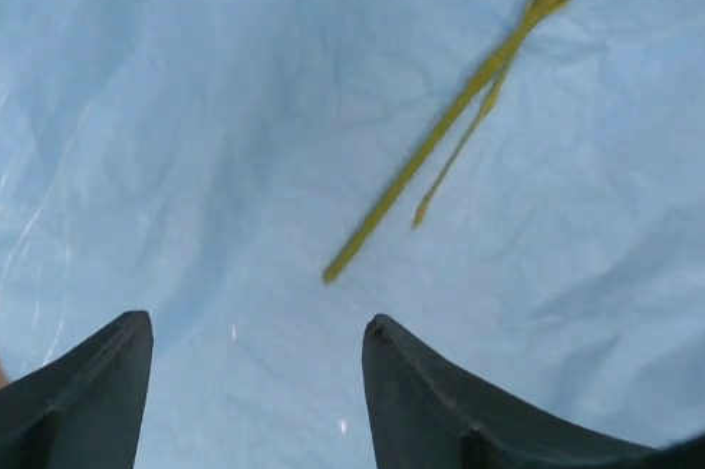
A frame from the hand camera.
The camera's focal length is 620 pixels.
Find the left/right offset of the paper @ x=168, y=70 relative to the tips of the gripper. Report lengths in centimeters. left by 4.2
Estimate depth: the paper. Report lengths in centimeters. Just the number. 29.6
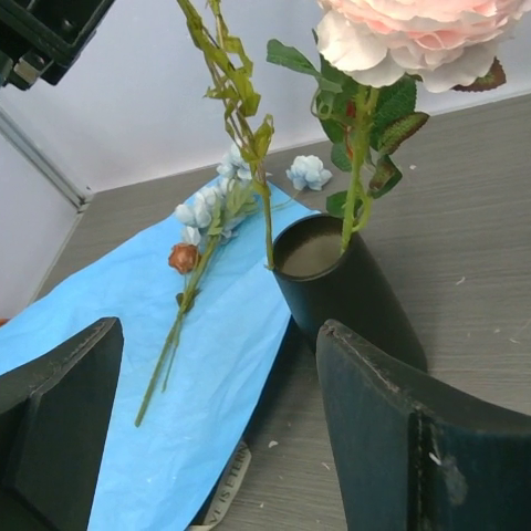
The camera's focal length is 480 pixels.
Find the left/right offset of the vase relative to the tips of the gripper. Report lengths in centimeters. right by 8.3
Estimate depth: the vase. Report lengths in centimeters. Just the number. 35.4
